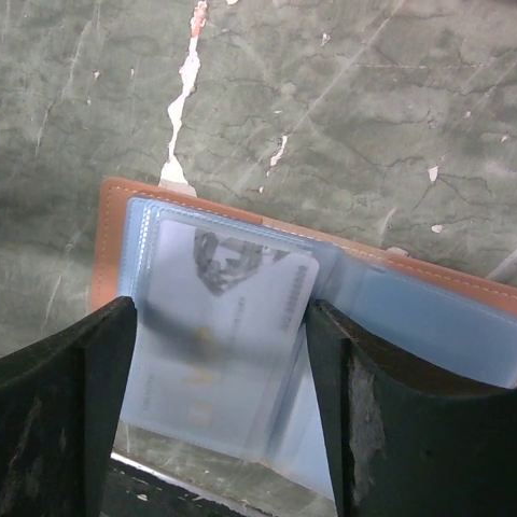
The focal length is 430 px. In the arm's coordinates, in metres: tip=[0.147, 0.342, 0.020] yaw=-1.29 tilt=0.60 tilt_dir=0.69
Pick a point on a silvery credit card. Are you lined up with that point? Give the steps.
Silvery credit card: at (223, 302)
Spot straight below the gripper: (228, 303)
Offset right in the image ~ 0.000 m
Offset up in the image ~ 0.002 m
Image right, in the arm's axes = (cos(yaw), sin(yaw)) = (cos(-1.29), sin(-1.29)) = (0.277, -0.961)
Image up, in the arm's axes = (-sin(yaw), cos(yaw)) = (0.961, 0.277)
Move = offset right * image right + offset up * image up = 0.000 * (0.277, -0.961) + 0.002 * (0.961, 0.277) = (0.002, 0.001) m
Goal = tip + move = (0.147, 0.342) + (0.002, 0.001) = (0.149, 0.343) m
Length of the move = sqrt(0.002**2 + 0.001**2) = 0.002 m
Lined up (within 0.02 m)? 0.002 < 0.02, so yes
